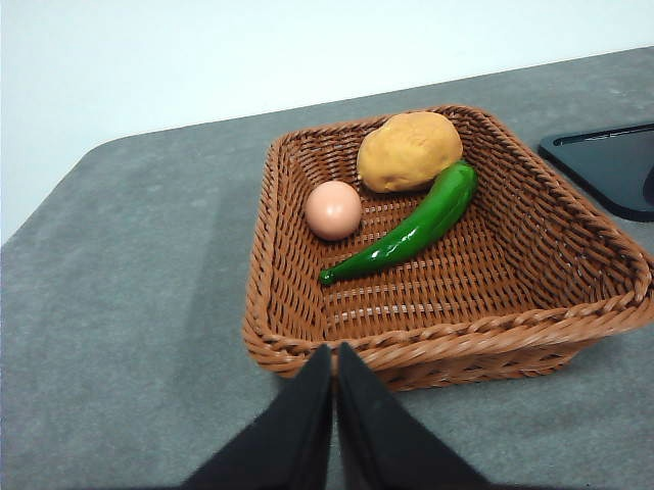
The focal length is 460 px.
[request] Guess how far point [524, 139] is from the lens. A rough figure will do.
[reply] 51 centimeters
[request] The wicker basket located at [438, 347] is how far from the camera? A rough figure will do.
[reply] 19 centimeters
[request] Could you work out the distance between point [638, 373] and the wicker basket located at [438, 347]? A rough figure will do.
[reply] 13 centimeters
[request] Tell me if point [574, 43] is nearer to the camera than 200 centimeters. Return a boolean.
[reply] true
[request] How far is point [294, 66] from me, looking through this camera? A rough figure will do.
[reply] 69 centimeters
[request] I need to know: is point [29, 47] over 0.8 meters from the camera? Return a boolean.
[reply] false
